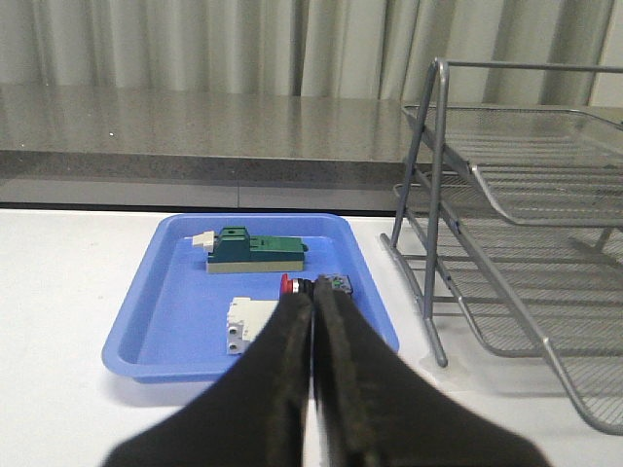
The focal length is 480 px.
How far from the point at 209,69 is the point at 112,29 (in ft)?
0.824

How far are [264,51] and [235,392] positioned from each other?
1288mm

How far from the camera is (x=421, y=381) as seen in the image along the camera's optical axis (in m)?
0.075

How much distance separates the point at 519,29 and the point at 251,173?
3.170 ft

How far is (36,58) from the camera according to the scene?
1258 mm

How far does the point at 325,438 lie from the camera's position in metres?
0.091

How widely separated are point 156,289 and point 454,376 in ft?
1.068

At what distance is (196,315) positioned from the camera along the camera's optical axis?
0.506m

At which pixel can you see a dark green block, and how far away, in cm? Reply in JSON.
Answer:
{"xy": [255, 249], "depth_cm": 58.4}

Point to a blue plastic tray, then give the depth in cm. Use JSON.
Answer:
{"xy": [166, 322], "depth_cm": 49.3}

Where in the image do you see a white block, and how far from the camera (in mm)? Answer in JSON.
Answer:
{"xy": [245, 326], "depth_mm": 435}

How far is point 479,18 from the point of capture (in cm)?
125.6

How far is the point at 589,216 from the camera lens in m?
0.402

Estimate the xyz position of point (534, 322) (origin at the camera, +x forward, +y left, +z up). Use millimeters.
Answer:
(308, -143, -71)

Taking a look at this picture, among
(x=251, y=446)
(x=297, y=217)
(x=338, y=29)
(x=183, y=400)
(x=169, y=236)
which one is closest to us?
(x=251, y=446)

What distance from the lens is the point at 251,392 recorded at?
0.240ft

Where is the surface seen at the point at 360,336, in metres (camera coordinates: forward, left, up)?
(0.092, -0.009, -0.024)

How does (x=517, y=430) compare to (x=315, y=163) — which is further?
(x=315, y=163)

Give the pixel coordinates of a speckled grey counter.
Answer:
(196,121)

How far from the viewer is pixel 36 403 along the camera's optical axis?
1.291 feet

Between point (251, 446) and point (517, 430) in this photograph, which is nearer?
point (251, 446)
